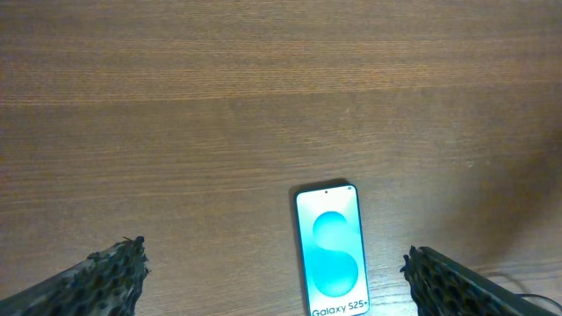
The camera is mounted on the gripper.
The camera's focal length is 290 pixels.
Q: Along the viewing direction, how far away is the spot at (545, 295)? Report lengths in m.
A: I'd estimate 0.395 metres.
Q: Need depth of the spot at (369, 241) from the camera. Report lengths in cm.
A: Looks like 34.8 centimetres.
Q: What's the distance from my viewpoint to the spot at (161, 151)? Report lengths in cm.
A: 30.7 centimetres from the camera.
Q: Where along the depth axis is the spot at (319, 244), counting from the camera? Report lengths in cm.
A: About 32.8 centimetres from the camera.
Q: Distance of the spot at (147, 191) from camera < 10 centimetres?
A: No.
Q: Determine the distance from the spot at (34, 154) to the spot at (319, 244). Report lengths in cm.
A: Close to 31.4 centimetres.
